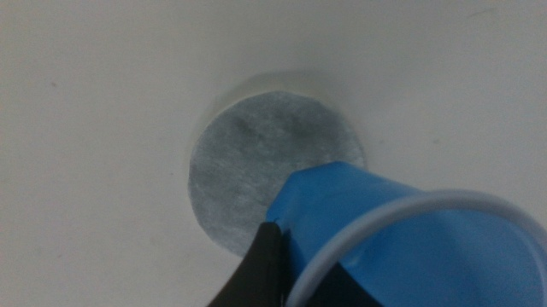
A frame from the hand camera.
Of point (247,264) and point (516,182), the camera is farther from point (516,182).
Point (72,204) appears at a camera distance of 7.5 inches.
The camera's distance to point (246,85) comes out to 7.4 inches.
The image puts point (229,285) at a depth of 3.2 inches.
Point (170,48) appears at a camera distance of 7.3 inches.
Point (180,125) is at a depth of 7.5 inches.
A string stretched from point (72,204) to point (246,85) would measure 4.1 inches.
